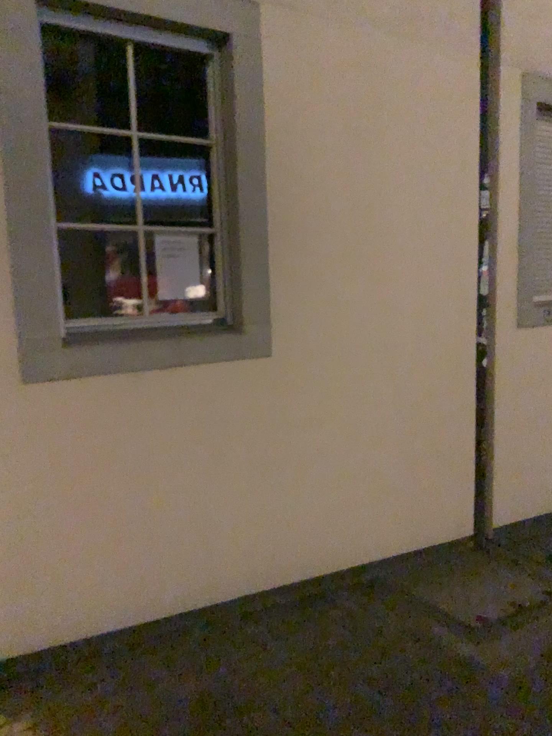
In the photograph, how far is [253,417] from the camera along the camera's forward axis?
2.86 m

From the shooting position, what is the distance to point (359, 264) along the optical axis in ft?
10.3

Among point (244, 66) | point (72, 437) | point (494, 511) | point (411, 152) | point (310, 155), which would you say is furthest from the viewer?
point (494, 511)

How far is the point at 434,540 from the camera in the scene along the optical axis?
3.69m

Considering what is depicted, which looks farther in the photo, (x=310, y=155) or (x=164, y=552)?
(x=310, y=155)

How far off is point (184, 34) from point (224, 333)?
1.27 metres

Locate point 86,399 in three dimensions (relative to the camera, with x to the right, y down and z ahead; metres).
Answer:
(-0.74, 0.16, 2.41)

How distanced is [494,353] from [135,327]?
232cm

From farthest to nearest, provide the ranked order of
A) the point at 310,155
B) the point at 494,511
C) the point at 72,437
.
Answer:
the point at 494,511 → the point at 310,155 → the point at 72,437

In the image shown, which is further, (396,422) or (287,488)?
(396,422)

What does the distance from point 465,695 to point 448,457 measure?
1555 mm

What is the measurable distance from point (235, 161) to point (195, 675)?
211cm

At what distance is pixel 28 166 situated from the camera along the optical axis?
221 centimetres

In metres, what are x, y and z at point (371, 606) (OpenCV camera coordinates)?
(0.47, 1.20, 3.00)

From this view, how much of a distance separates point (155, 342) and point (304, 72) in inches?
56.7

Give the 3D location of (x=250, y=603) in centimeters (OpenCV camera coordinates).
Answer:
(-12, 116, 294)

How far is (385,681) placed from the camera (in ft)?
7.85

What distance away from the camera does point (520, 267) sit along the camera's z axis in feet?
12.6

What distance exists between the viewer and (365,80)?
305 centimetres

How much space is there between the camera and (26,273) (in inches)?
88.0

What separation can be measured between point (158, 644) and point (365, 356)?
1669 millimetres

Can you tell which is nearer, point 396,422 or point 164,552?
point 164,552

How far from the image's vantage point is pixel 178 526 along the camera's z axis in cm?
268
